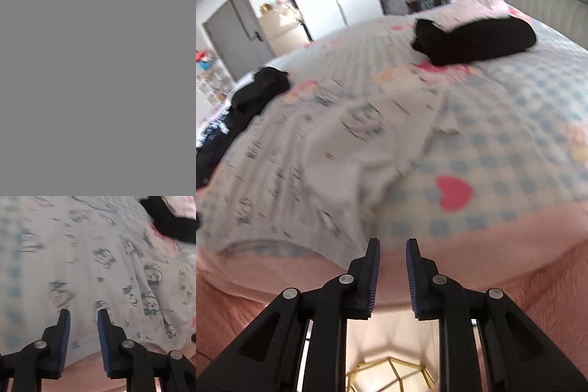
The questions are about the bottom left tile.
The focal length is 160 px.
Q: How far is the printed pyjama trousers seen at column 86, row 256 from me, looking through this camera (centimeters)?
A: Estimated at 22.0 cm.
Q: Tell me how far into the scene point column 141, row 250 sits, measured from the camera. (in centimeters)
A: Its depth is about 28.6 cm.
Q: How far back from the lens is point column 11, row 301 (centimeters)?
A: That's 14.5 cm.
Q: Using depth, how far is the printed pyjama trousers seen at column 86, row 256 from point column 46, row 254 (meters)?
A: About 0.058 m.
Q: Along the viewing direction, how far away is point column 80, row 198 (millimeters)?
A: Roughly 332 mm from the viewpoint.
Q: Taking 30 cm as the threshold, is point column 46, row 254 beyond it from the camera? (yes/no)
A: No
